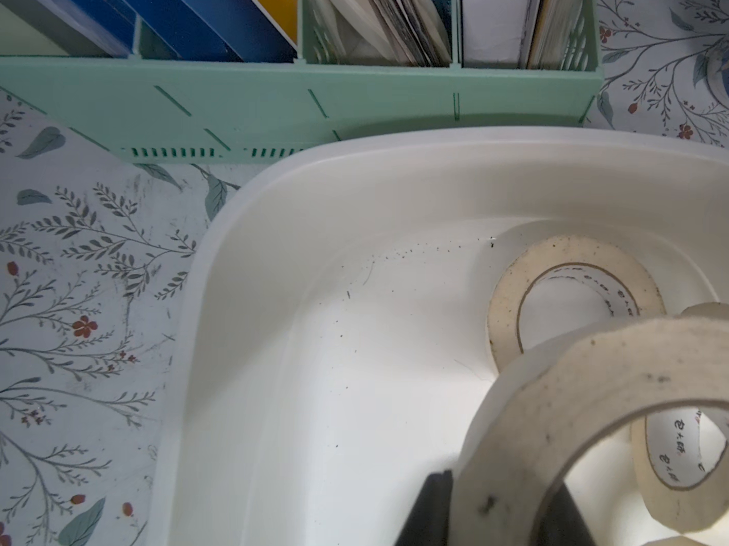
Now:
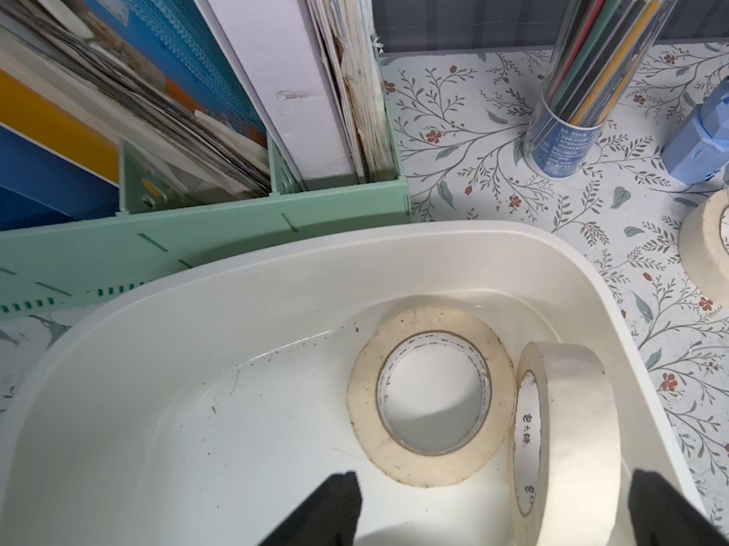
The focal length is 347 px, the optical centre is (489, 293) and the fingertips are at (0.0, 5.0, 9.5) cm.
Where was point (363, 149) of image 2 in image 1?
[538, 32]
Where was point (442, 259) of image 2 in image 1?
[623, 182]
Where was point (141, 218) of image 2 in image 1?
[317, 70]
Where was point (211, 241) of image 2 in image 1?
[370, 114]
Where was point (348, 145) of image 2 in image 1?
[527, 22]
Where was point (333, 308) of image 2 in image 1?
[478, 216]
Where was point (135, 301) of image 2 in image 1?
[310, 163]
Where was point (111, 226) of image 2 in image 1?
[288, 74]
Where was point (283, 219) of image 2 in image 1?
[452, 101]
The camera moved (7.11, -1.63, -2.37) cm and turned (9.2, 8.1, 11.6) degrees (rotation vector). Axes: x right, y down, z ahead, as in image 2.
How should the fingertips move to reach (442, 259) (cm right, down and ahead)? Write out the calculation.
In image 1: (623, 182)
Lens distortion: small
Corrected for the turn = (623, 182) rotated by (-9.2, -8.1, -11.6) degrees = (548, 226)
Shift in x = 548 − 442 = 106 px
Pixels from centre = 548 − 489 = 59 px
Depth = (focal length × move right − pixels from centre × move ahead) / shift = (347 × 7.11 − 59 × (-2.37)) / 106 = (2467.17 − (-139.83)) / 106 = 2607 / 106 = 24.6 cm
Right of the camera = (x − centre x) × depth / focal length = (442 − 489) × 24.6 / 347 = -3.3 cm
Down from the camera = (y − centre y) × depth / focal length = (259 − 293) × 24.6 / 347 = -2.4 cm
From the fingertips = (right, down, depth) − fingertips = (-3.3, -2.4, 24.6) − (0.0, 5.0, 9.5) = (-3.3, -7.4, 15.1) cm
Between the fingers? no
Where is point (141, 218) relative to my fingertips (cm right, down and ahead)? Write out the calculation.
In image 1: (317, 70)
Lens distortion: small
Corrected for the turn = (317, 70) rotated by (-9.2, -8.1, -11.6) degrees = (231, 169)
Shift in x = 231 − 141 = 90 px
Pixels from centre = 231 − 489 = -258 px
Depth = (focal length × move right − pixels from centre × move ahead) / shift = (347 × 7.11 − (-258) × (-2.37)) / 90 = (2467.17 − 611.46) / 90 = 1855.71 / 90 = 20.6 cm
Right of the camera ≈ -20.8 cm
Down from the camera ≈ -4.2 cm
From the fingertips = (right, down, depth) − fingertips = (-20.8, -4.2, 20.6) − (0.0, 5.0, 9.5) = (-20.8, -9.2, 11.1) cm
Between the fingers? no
